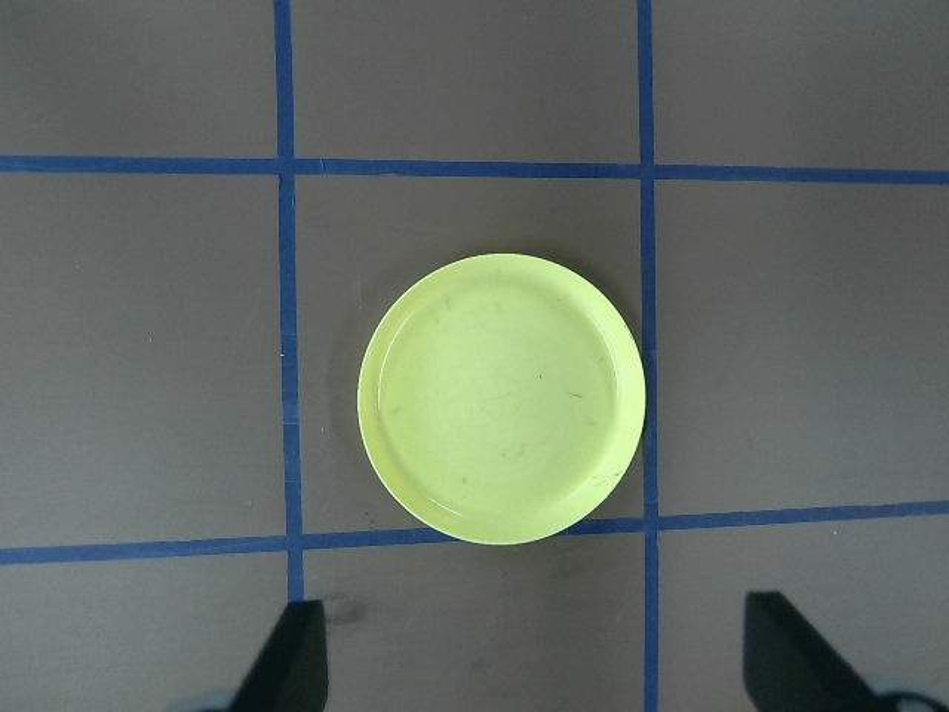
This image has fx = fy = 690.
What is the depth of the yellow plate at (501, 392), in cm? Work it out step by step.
Physical size ≈ 18.6 cm
Edges: (501, 254), (501, 543)
Size in pixels = 543 − 254 = 289 px
Depth = focal length × physical size / size in pixels = 690 × 18.6 / 289 = 44.4 cm
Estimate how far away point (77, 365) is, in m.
0.417
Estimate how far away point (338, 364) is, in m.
0.438
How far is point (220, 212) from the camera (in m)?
0.425
